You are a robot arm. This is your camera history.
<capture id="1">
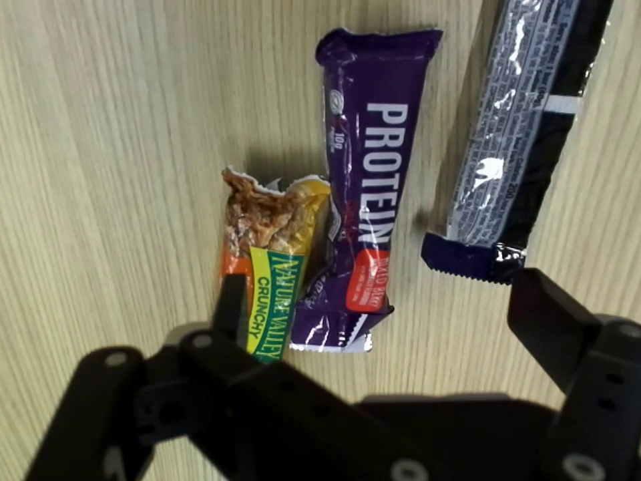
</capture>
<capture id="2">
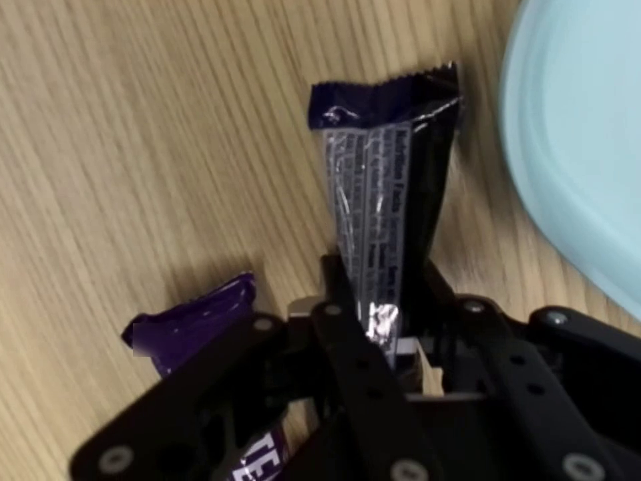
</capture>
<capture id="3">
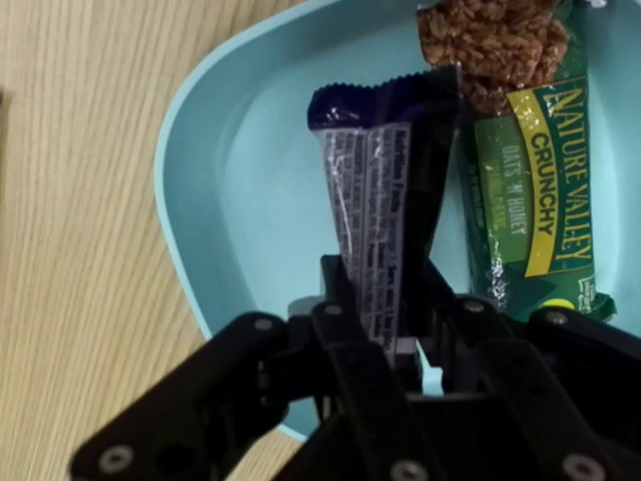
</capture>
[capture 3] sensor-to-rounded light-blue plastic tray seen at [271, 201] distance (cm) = 21.4
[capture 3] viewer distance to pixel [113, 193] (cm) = 22.2
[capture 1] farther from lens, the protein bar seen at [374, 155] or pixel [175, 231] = pixel [175, 231]
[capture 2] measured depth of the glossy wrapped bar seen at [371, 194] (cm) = 14.3
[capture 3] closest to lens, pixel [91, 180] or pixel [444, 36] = pixel [444, 36]
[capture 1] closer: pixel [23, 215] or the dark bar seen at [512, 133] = dark bar seen at [512, 133]
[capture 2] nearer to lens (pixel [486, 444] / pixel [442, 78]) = pixel [486, 444]
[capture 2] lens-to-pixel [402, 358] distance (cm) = 15.8
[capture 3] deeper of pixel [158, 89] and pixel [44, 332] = pixel [44, 332]
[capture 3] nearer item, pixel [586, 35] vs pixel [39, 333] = pixel [586, 35]
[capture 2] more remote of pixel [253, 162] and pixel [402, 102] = pixel [253, 162]
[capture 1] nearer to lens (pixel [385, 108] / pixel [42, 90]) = pixel [385, 108]
